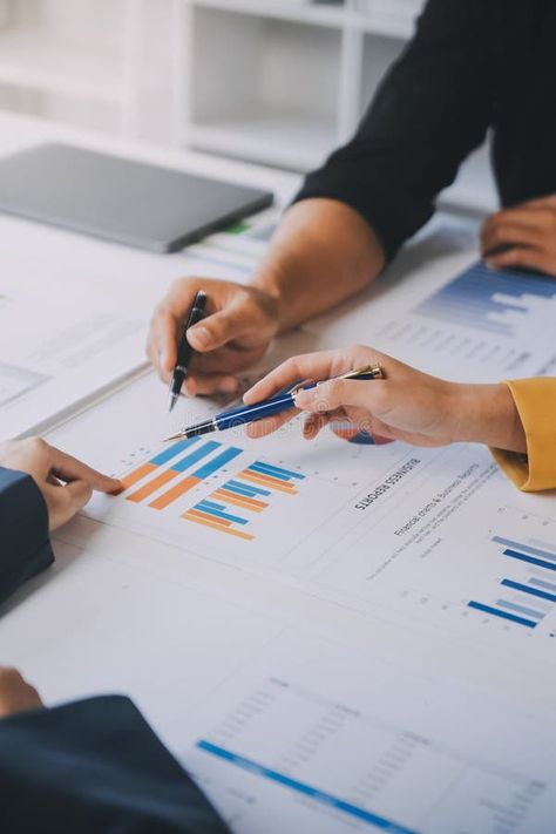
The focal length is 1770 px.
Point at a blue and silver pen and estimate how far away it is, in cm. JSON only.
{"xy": [265, 407], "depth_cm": 108.2}
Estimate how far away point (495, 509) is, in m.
1.040
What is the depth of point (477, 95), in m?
1.453
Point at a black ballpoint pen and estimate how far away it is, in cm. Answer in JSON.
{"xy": [185, 348], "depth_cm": 115.0}
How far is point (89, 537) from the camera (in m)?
1.002
